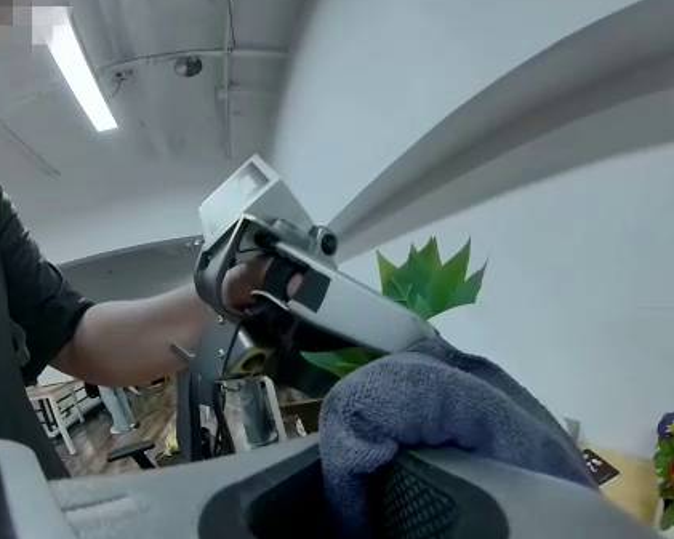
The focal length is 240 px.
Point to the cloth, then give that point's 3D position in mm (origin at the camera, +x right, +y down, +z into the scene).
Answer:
(449, 402), at (39, 46, 70)

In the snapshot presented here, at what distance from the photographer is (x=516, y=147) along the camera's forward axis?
46.1 cm

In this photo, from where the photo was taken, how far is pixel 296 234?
169 mm

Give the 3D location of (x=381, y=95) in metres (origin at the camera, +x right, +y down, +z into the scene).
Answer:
(0.121, -0.529, 0.661)

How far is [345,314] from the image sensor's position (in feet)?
0.391

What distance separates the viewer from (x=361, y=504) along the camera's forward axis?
5.9 centimetres

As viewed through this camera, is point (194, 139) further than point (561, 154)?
Yes

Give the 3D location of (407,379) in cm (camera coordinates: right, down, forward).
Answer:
(2.5, 3.8, 7.6)

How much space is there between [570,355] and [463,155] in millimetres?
577

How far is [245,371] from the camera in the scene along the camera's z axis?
6.09 inches

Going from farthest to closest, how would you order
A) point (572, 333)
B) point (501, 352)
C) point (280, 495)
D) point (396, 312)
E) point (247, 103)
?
1. point (247, 103)
2. point (501, 352)
3. point (572, 333)
4. point (396, 312)
5. point (280, 495)

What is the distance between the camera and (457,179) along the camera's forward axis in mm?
647

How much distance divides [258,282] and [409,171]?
699 millimetres

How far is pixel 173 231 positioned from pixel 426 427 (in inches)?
133.13

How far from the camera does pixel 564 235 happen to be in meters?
0.380

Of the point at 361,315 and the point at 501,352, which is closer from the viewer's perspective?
the point at 361,315

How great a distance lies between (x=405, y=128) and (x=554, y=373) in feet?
2.304

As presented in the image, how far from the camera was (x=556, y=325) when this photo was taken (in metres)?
0.395

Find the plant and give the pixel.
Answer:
(425, 282)
